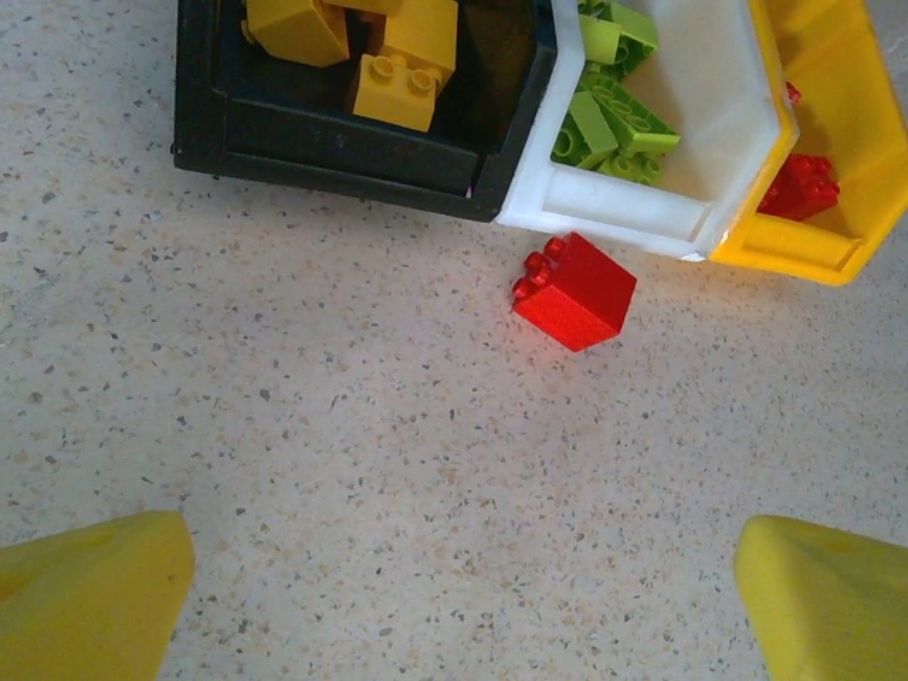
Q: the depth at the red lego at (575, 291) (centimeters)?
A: Approx. 23.0cm.
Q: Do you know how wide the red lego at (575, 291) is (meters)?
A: Approx. 0.051m.
